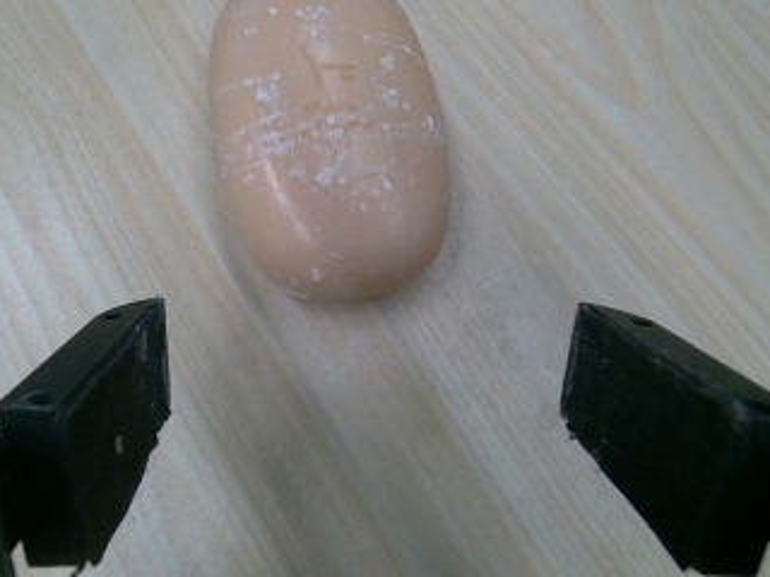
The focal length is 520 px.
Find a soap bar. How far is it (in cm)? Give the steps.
Position in the image: (328, 135)
Opposite edges: (217, 151), (448, 151)
Size in pixels = 448 - 217 = 231 px
Physical size ≈ 5.7 cm
Distance from the camera = focal length · physical size / size in pixels = 520 · 5.7 / 231 = 12.8 cm
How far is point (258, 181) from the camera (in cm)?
12.1
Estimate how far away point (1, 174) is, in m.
0.145
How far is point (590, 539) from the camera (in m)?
0.135
